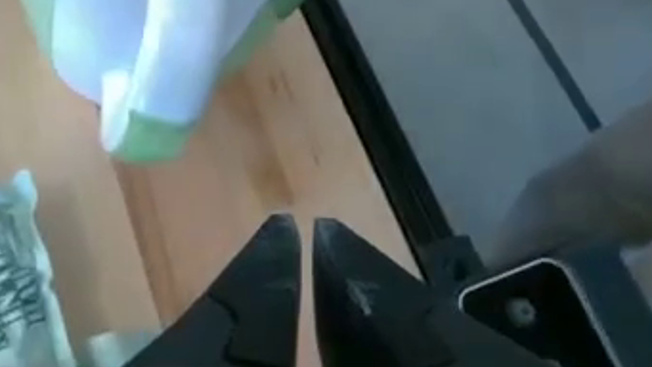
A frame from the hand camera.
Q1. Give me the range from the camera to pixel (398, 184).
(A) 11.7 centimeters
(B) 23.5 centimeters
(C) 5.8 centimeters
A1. B

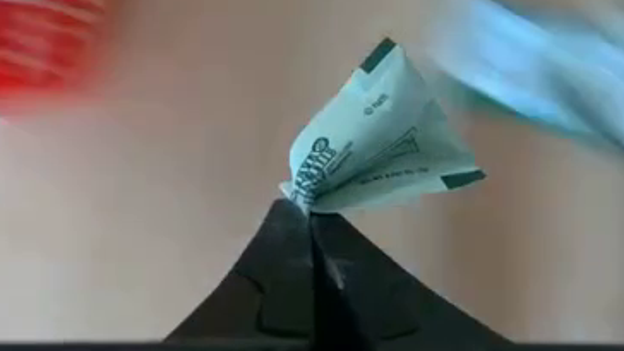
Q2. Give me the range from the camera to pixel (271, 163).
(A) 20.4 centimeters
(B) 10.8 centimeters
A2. A

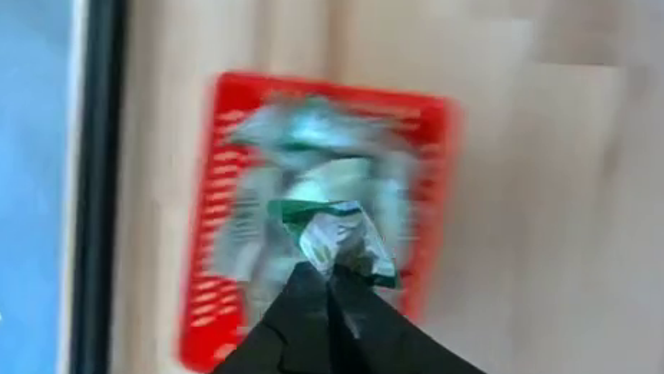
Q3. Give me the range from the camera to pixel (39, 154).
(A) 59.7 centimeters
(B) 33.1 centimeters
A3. B

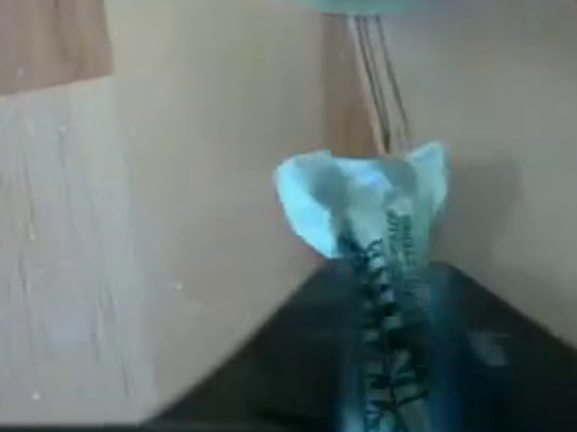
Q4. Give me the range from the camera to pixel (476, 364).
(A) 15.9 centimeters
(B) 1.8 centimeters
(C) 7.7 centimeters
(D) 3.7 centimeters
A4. C

